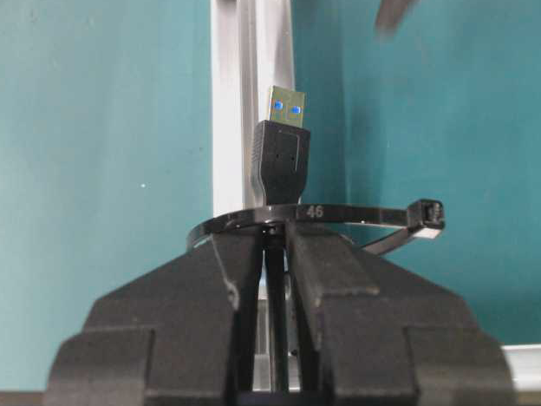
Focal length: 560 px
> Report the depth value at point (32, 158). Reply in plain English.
Somewhere near 8.6 inches.
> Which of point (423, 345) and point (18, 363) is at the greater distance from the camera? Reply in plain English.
My answer is point (18, 363).
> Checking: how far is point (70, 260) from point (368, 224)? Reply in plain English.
They're about 4.7 inches apart.
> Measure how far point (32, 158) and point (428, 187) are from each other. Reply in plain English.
Looks like 6.0 inches.
